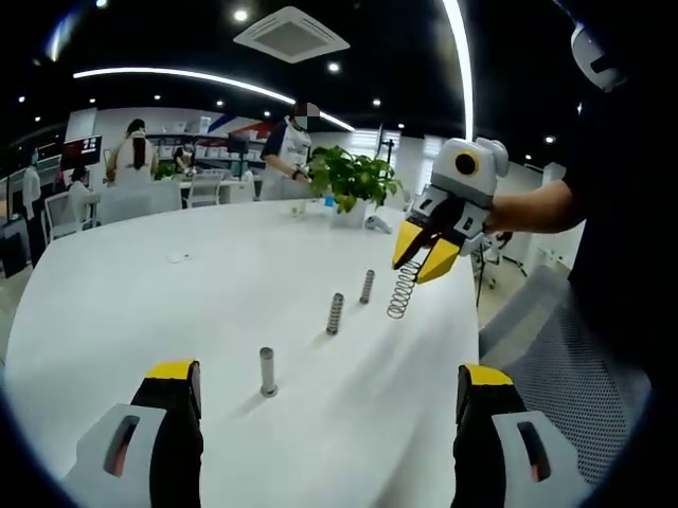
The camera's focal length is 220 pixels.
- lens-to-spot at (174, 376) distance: 69 millimeters
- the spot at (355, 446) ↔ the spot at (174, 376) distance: 158 millimeters
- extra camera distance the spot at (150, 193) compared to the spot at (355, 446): 675 millimeters
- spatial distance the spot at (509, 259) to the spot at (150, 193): 5839 millimeters
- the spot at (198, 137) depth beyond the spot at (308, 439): 3503 millimeters
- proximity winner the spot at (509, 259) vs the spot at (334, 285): the spot at (334, 285)
